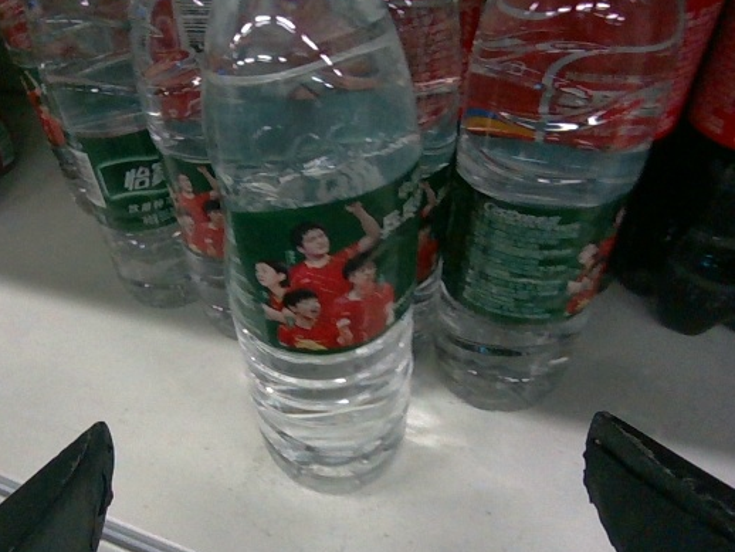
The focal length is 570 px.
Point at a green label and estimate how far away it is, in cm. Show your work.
Location: (522, 261)
Edges: (449, 243), (604, 265)
Apparent size = √((604 − 449)² + (265 − 243)²) = 157 px
Actual size ≈ 5.7 cm
Distance = focal length × actual size / apparent size = 570 × 5.7 / 157 = 20.7 cm
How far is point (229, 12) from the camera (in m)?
0.132
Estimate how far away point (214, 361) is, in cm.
31.1
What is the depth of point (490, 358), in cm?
24.6
